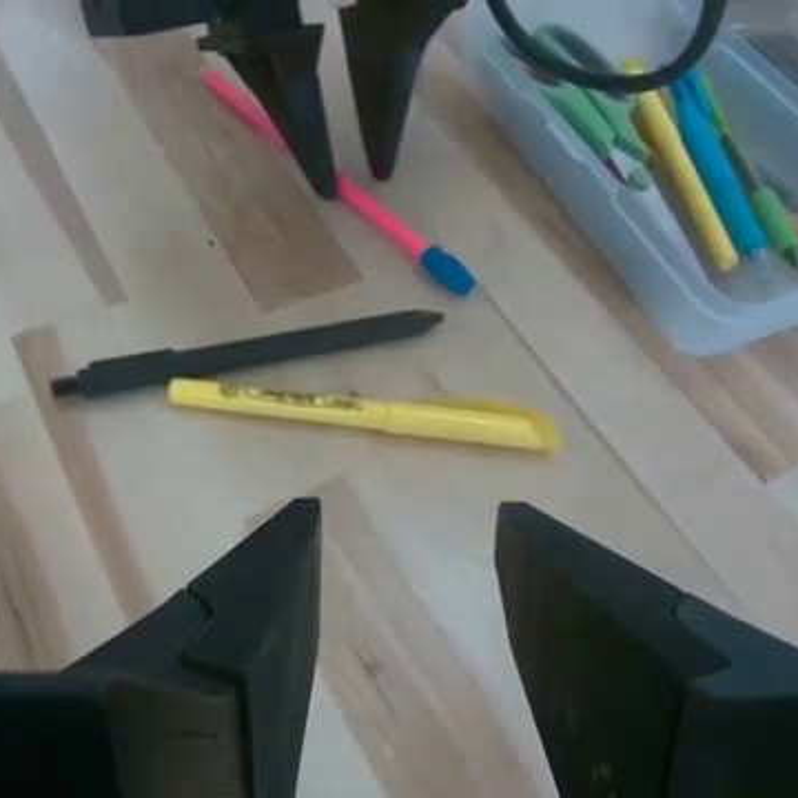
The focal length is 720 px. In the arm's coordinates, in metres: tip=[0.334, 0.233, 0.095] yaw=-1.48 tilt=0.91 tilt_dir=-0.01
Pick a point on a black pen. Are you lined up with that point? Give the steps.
Black pen: pixel (242, 353)
Spot straight below the gripper: (326, 676)
Gap right in the image: about -0.032 m
Gap up in the image: about 0.109 m
Image right, in the arm's axes = (cos(yaw), sin(yaw)) = (cos(-1.48), sin(-1.48)) = (0.091, -0.996)
Image up, in the arm's axes = (-sin(yaw), cos(yaw)) = (0.996, 0.091)
Move = gap right * image right + gap up * image up = -0.032 * (0.091, -0.996) + 0.109 * (0.996, 0.091) = (0.106, 0.042) m
New position = tip + move = (0.334, 0.233) + (0.106, 0.042) = (0.440, 0.275) m
Distance to move = sqrt(0.106^2 + 0.042^2) = 0.114 m
Lined up (within 0.02 m)? 0.114 >= 0.02, so no
